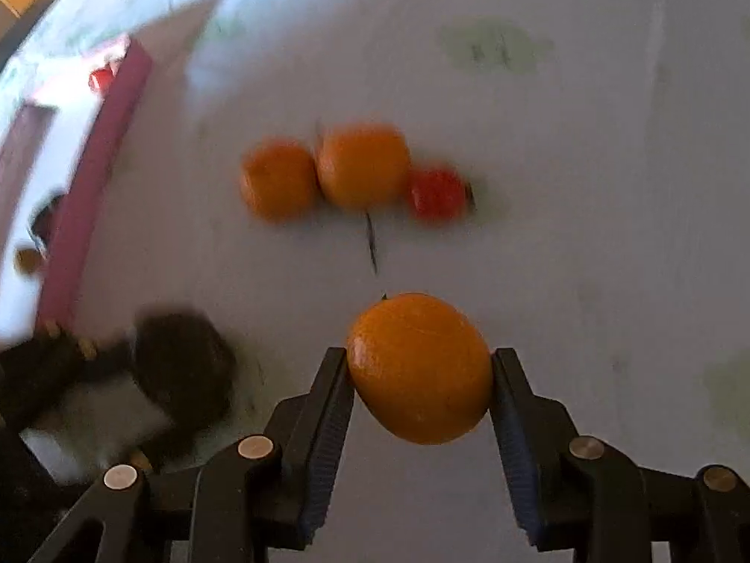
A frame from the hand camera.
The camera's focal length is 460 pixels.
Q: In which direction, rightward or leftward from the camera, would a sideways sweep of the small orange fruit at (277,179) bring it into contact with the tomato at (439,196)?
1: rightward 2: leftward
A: 1
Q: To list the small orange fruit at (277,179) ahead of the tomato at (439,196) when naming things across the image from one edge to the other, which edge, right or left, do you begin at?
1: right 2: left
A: 2
